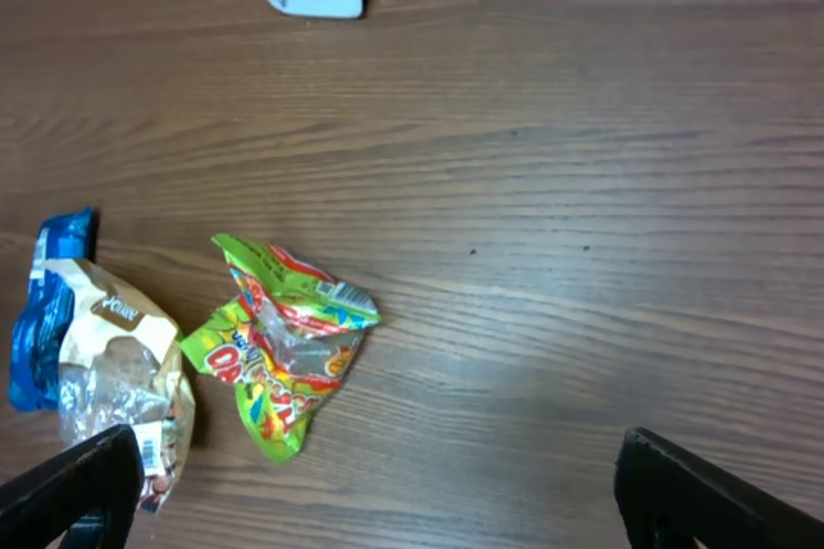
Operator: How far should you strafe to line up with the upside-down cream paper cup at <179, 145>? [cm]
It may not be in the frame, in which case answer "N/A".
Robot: N/A
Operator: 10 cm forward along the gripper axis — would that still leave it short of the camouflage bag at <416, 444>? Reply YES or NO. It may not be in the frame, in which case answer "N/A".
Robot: N/A
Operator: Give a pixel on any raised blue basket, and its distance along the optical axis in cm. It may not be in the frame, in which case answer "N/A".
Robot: N/A
Operator: Relative to my fingertips, how far to the side is the candy bag at <280, 343>? [cm]
It may not be in the frame, in which case answer "N/A".
Robot: 6.8 cm to the left
